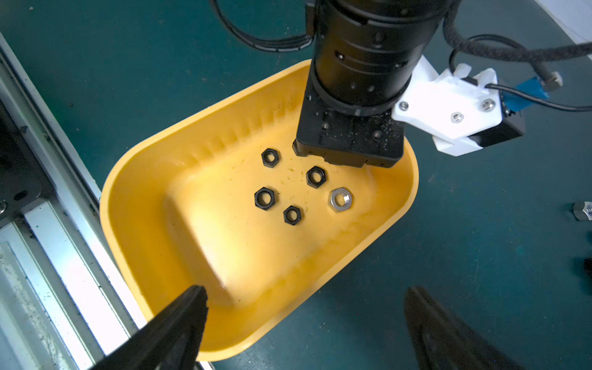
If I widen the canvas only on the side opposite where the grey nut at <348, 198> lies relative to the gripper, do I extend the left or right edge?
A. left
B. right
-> A
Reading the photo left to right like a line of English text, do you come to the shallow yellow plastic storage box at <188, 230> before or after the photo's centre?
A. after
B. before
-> B
